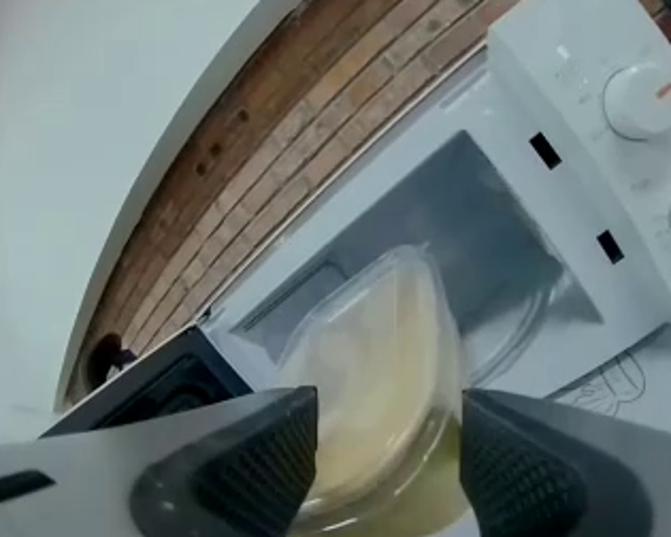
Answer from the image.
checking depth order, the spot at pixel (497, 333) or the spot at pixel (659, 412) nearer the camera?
The spot at pixel (659, 412).
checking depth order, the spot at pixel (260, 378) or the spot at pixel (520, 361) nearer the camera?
The spot at pixel (520, 361).
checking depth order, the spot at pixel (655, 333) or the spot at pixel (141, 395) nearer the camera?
The spot at pixel (655, 333).
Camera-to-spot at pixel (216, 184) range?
Approximately 83 centimeters.
